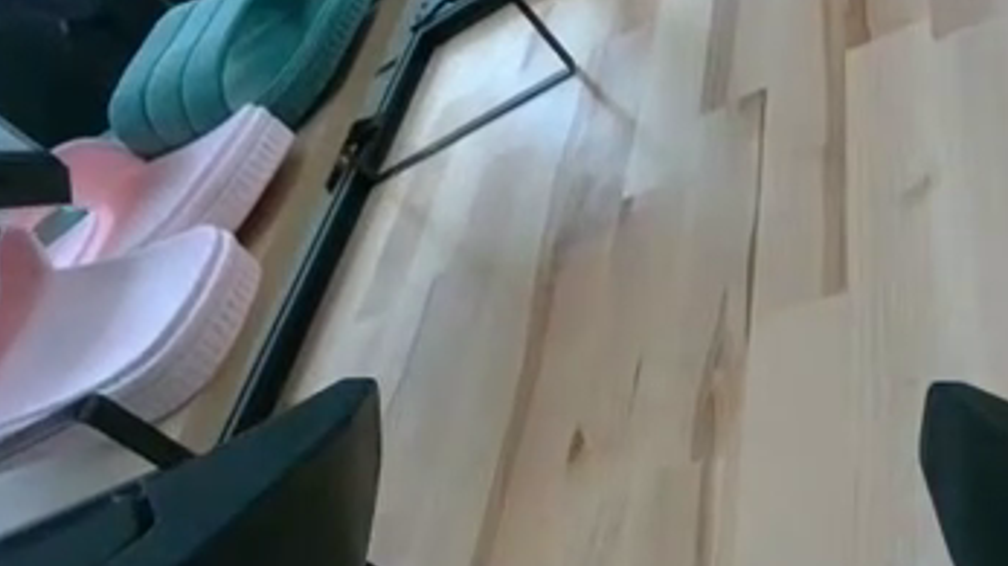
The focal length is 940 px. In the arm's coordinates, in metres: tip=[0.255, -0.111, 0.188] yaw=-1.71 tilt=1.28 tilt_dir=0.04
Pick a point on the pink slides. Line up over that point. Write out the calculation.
Pink slides: at (39, 352)
Spot straight below the gripper: below the picture
Gap right in the picture ≈ -0.258 m
Gap up in the picture ≈ 0.170 m
Picture right, in the arm's axes = (cos(yaw), sin(yaw)) = (cos(-1.71), sin(-1.71)) = (-0.139, -0.990)
Picture up, in the arm's axes = (-sin(yaw), cos(yaw)) = (0.990, -0.139)
Move = gap right · picture right + gap up · picture up = -0.258 · (-0.139, -0.990) + 0.170 · (0.990, -0.139) = (0.204, 0.232) m
New position = tip + move = (0.255, -0.111) + (0.204, 0.232) = (0.459, 0.121) m
Distance to move = √(0.204² + 0.232²) = 0.309 m
Lined up before the move (within 0.02 m)? 0.309 ≥ 0.02, so no
